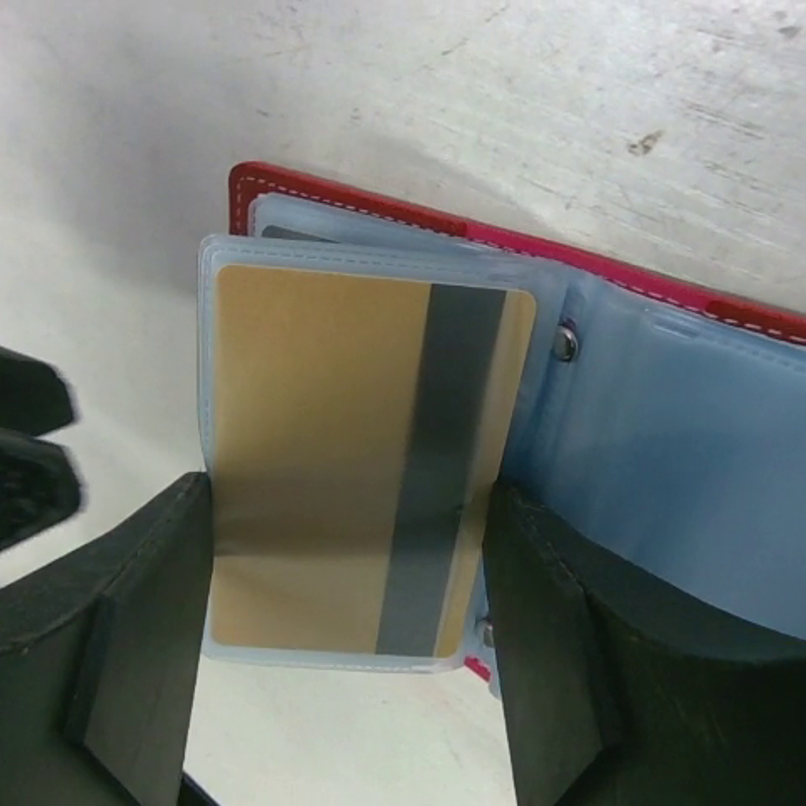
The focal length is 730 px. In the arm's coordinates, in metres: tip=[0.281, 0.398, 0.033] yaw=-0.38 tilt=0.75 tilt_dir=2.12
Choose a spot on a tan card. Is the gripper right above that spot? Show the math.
Tan card: pixel (313, 455)
Where the gripper would land: (349, 491)
Offset right in the picture ≈ 0.001 m
Offset up in the picture ≈ 0.014 m
Picture right, in the arm's axes = (cos(yaw), sin(yaw)) = (cos(-0.38), sin(-0.38)) = (0.929, -0.371)
Picture up, in the arm's axes = (-sin(yaw), cos(yaw)) = (0.371, 0.929)
Move = offset right * picture right + offset up * picture up = 0.001 * (0.929, -0.371) + 0.014 * (0.371, 0.929) = (0.006, 0.013) m
Target = tip + move = (0.281, 0.398) + (0.006, 0.013) = (0.287, 0.411) m
Length of the move = sqrt(0.006^2 + 0.013^2) = 0.014 m
Lined up (within 0.02 m)? 0.014 < 0.02, so yes
